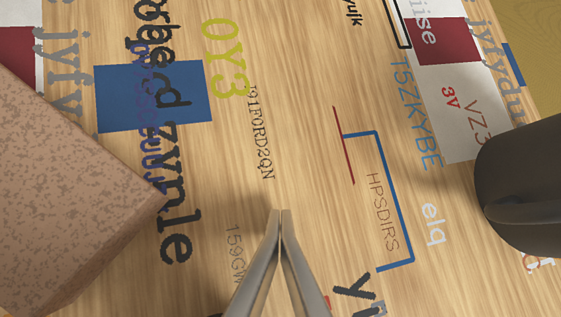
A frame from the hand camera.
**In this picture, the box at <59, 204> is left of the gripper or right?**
left

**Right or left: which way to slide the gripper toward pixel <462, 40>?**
right

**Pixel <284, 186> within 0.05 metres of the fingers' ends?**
yes

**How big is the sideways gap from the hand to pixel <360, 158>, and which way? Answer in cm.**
right by 5.1 centimetres

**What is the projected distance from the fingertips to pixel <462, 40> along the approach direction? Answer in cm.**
13.1 centimetres

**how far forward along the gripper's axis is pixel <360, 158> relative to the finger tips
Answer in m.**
0.043 metres

